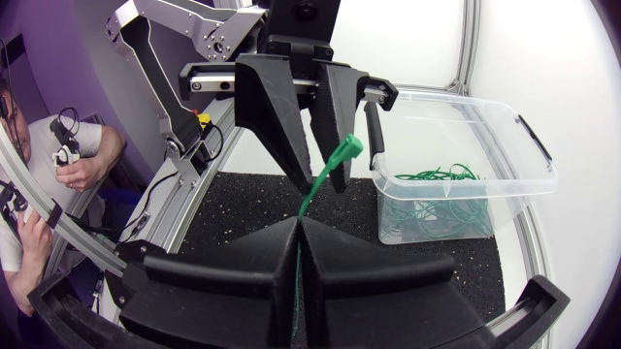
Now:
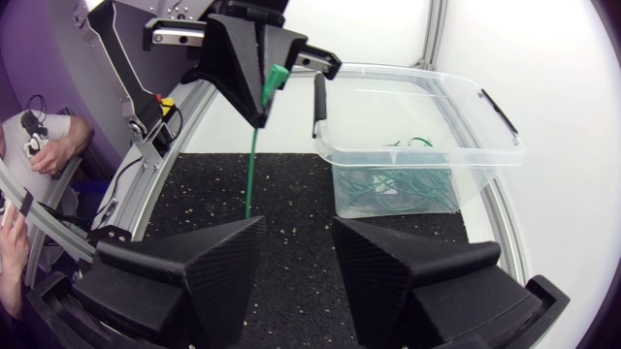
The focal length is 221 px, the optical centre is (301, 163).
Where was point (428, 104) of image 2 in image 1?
[468, 130]
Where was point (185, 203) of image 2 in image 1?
[224, 223]
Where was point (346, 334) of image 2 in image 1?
out of view
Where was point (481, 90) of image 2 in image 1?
[518, 116]
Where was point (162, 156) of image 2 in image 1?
[200, 174]
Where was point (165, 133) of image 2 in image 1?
[203, 151]
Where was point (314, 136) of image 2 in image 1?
[372, 168]
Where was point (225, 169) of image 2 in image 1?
[266, 191]
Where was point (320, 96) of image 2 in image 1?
[375, 127]
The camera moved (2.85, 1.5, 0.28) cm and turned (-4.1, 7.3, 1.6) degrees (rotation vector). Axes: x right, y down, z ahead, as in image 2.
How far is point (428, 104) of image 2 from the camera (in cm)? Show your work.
In image 1: (468, 130)
Lens distortion: too large to triangulate
Depth by eye ≈ 32.9 cm
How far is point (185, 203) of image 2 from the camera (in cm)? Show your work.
In image 1: (224, 223)
Lens distortion: too large to triangulate
Depth by eye ≈ 37.5 cm
